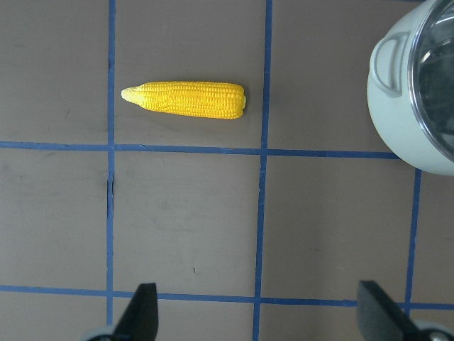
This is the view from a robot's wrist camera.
in the frame, does the pot seen at [410, 82] sit left or right of the corn? right
width of the corn more than 10 centimeters? Return a boolean. false
